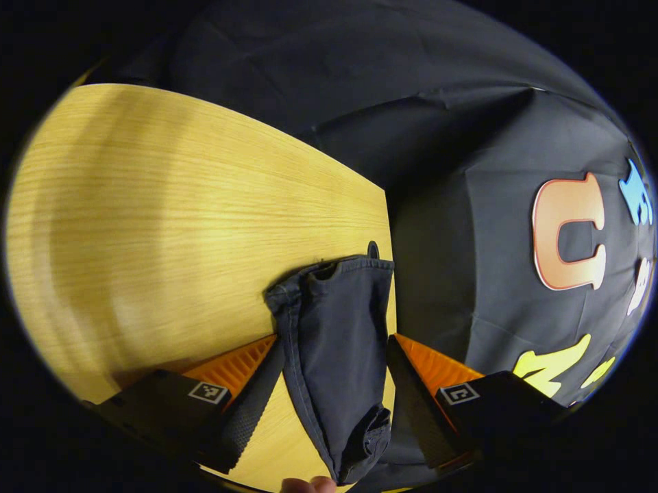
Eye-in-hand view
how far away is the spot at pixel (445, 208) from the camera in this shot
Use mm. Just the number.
407
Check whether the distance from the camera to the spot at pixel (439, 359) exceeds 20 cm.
No.
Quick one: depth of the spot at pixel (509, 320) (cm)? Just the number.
34.9
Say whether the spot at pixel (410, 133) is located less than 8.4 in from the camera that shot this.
No.
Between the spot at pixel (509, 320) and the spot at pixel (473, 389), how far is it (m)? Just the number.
0.477
